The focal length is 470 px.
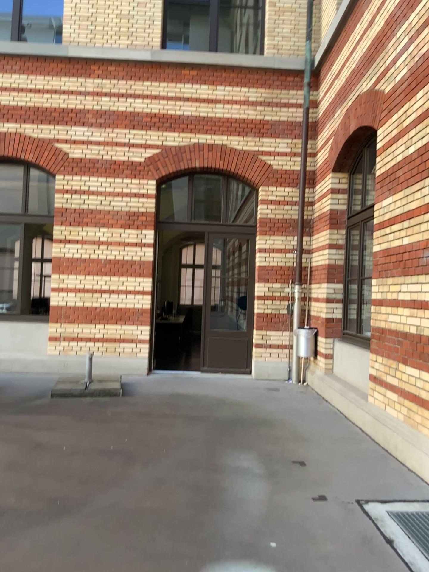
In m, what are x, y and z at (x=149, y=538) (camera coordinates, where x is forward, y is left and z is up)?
(2.65, 0.37, -1.42)

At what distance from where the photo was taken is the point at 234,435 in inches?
179

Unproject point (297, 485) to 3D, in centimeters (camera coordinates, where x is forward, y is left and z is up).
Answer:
(341, -59, -144)

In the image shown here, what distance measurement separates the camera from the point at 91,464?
3.70 meters

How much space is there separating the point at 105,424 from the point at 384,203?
11.6 feet

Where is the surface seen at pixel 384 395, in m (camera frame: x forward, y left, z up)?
(4.53, -1.61, -1.06)

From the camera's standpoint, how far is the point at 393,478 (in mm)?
3533

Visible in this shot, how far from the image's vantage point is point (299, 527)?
2799mm

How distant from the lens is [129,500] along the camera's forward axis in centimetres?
312

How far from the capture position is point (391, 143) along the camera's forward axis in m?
4.52

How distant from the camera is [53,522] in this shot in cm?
279

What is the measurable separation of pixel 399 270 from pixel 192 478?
2.55m

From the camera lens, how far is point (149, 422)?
4883mm

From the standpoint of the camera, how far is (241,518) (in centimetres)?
291

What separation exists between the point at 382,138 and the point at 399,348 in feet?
6.73

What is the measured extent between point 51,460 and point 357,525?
2339mm

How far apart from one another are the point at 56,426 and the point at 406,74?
4646mm
